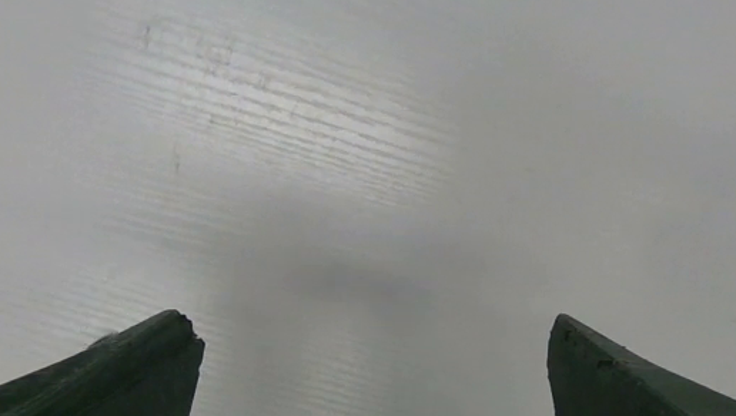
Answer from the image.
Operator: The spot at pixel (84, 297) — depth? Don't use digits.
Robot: Nine inches.
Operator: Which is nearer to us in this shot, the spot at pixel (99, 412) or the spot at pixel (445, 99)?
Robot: The spot at pixel (99, 412).
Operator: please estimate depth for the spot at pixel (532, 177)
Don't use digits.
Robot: Ten inches.
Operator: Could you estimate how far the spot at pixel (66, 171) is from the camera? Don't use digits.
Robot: Nine inches.
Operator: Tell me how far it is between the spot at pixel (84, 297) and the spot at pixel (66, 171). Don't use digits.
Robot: Two inches.
